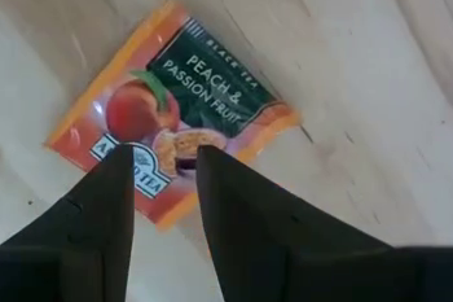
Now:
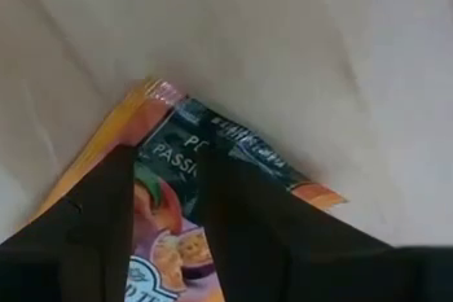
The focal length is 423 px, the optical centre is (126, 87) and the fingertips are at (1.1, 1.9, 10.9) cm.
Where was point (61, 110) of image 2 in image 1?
[92, 28]
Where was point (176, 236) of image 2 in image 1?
[174, 133]
